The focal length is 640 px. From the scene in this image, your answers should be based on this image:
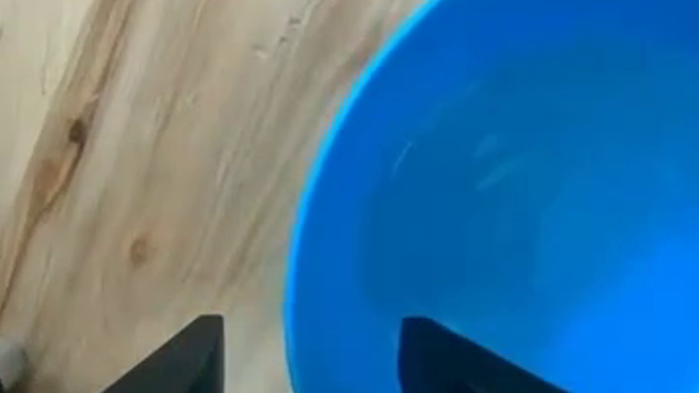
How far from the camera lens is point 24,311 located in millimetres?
142

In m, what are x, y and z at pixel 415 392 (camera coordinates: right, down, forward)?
(0.009, 0.028, 0.092)

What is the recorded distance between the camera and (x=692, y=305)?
0.153 metres

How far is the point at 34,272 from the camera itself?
141 mm

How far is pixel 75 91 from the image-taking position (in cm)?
13.5

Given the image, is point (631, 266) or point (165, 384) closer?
point (165, 384)

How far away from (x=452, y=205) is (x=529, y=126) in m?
0.022

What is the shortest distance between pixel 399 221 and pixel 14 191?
88 millimetres

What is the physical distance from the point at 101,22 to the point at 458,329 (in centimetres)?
10.5

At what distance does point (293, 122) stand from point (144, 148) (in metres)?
0.034

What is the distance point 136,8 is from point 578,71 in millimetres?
93

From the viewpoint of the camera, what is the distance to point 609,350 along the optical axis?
15.3 centimetres

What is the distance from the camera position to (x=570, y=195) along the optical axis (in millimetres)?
148

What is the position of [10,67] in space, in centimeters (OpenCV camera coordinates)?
(-7.4, -2.9, 13.2)

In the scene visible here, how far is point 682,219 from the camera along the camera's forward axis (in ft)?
0.494

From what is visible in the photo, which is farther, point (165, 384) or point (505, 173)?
point (505, 173)

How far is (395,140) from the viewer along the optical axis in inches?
5.20

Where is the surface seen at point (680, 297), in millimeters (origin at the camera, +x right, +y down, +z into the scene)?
(73, 23, 153)

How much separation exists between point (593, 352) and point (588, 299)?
1.3 centimetres

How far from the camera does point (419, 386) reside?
9.0 centimetres
